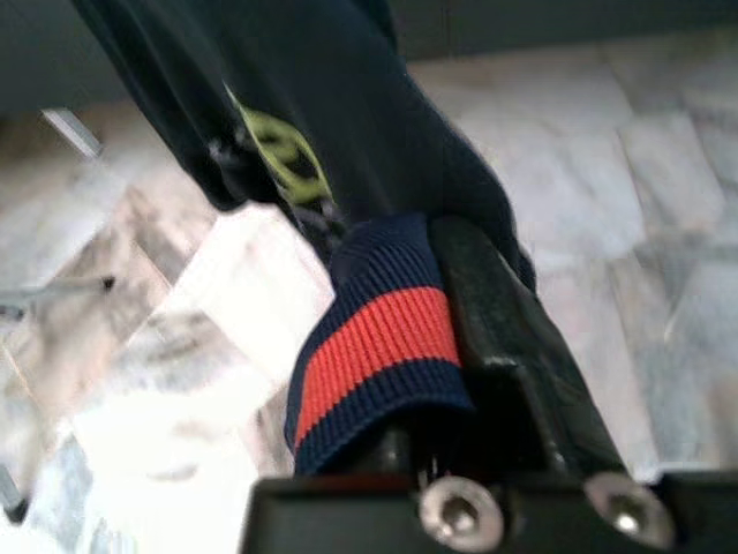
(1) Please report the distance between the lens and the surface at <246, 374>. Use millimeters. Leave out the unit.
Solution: 828
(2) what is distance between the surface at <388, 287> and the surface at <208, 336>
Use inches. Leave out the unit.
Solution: 34.9
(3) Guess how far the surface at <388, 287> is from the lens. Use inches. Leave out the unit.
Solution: 2.5
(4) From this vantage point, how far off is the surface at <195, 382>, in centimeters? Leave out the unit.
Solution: 84.4
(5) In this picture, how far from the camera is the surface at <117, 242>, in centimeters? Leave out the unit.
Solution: 106.9
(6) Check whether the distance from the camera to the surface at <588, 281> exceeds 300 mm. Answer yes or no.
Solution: yes
